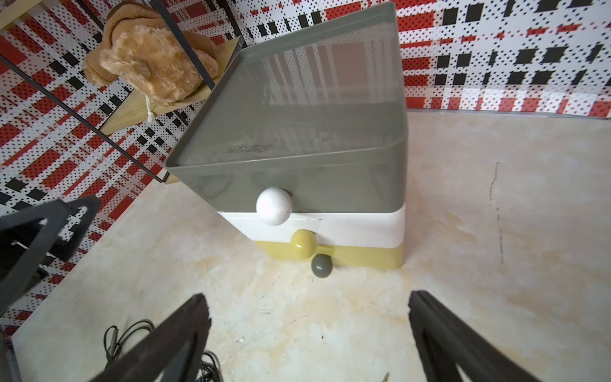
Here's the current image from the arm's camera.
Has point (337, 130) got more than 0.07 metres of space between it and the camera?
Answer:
yes
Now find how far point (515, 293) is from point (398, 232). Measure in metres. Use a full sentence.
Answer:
Going straight from point (398, 232) to point (515, 293) covers 0.160 metres.
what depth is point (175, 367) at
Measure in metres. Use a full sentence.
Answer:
The range from the camera to point (175, 367) is 0.081 metres.
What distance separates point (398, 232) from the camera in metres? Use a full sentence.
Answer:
In camera coordinates, point (398, 232) has a depth of 0.202 metres.
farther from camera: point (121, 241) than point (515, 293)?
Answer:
yes
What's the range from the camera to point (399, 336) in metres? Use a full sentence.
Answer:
By my estimate, point (399, 336) is 0.245 metres from the camera.
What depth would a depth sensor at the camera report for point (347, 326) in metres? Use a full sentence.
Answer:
Measured from the camera, point (347, 326) is 0.267 metres away.
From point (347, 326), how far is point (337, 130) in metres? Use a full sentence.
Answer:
Point (337, 130) lies at a distance from point (347, 326) of about 0.232 metres.
